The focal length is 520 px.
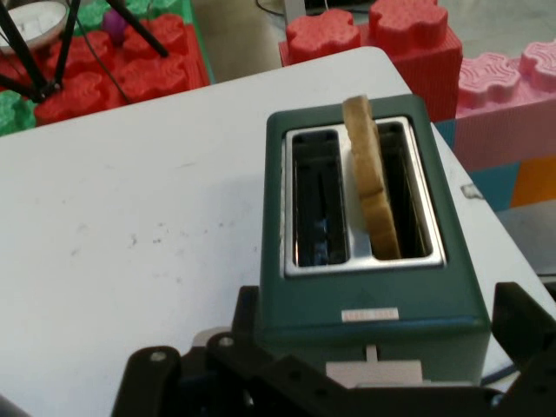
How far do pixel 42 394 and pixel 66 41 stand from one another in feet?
2.023

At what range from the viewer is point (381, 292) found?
11.59 inches

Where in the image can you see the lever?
(376, 374)

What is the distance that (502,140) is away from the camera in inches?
41.75

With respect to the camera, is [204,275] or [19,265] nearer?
[204,275]

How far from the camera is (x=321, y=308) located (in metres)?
0.294

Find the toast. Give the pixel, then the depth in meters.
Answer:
[371, 187], 0.309 meters

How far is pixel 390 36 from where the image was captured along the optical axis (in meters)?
0.896

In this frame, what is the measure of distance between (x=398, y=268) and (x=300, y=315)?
0.207ft

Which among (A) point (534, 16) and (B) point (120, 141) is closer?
(B) point (120, 141)

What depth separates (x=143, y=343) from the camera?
482 mm

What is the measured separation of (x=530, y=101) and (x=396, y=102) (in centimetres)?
71.8

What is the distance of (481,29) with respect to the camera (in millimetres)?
1893

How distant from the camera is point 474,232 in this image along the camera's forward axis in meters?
0.506

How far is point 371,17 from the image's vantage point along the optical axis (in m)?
0.942

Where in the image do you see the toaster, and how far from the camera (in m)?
[374,300], 0.292 m

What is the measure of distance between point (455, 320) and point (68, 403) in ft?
1.127

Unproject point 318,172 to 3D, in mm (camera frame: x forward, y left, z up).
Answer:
(429, -33, 29)

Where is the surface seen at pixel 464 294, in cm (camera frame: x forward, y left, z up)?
(28.6, -10.1, -4.7)
